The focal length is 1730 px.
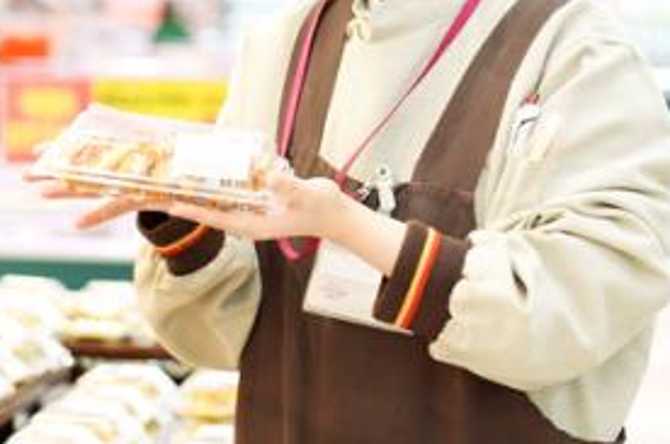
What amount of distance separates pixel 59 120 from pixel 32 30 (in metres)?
8.67

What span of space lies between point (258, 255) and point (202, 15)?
791 inches

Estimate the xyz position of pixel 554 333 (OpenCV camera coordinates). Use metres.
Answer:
(0.24, 0.12, 1.91)

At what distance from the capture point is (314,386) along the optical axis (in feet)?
7.30

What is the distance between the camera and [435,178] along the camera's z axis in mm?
2120

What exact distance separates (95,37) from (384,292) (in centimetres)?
1596

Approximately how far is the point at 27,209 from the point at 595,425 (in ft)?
14.2

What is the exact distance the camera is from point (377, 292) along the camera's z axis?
75.9 inches

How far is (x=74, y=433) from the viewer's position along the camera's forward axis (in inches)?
151

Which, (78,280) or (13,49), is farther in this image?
(13,49)

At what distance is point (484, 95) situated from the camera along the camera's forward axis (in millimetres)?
2115

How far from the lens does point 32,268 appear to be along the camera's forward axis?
656 centimetres

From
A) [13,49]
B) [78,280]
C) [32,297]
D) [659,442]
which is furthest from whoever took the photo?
[13,49]

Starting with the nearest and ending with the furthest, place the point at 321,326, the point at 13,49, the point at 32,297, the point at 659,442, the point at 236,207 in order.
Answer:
the point at 236,207 → the point at 321,326 → the point at 32,297 → the point at 659,442 → the point at 13,49

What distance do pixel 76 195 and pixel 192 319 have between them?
0.36 m

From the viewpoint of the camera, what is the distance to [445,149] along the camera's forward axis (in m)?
2.13

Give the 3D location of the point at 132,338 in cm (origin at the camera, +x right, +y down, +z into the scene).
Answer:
(-57, 33, 484)

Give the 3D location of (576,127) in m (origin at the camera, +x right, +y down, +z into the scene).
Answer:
(0.28, -0.11, 2.03)

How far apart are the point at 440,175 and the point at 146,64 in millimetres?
6672

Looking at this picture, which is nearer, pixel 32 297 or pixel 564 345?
pixel 564 345

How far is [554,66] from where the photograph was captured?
82.3 inches

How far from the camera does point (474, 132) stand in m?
2.11

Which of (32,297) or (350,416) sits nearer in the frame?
(350,416)
